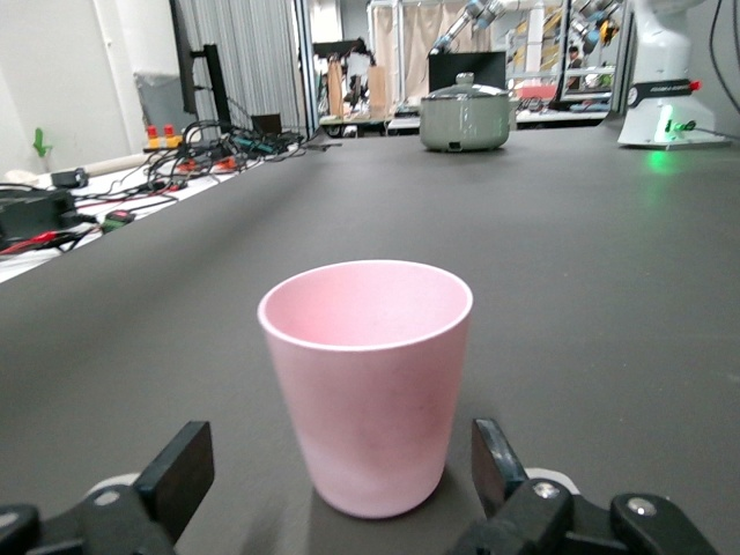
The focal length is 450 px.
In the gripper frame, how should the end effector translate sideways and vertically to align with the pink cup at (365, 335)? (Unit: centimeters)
right 0.7 and up 3.5
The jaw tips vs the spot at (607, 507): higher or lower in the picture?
higher
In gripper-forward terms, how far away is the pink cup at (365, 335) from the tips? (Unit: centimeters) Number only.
3.9
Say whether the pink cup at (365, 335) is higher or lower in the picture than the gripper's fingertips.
higher
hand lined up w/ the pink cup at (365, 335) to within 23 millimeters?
nope
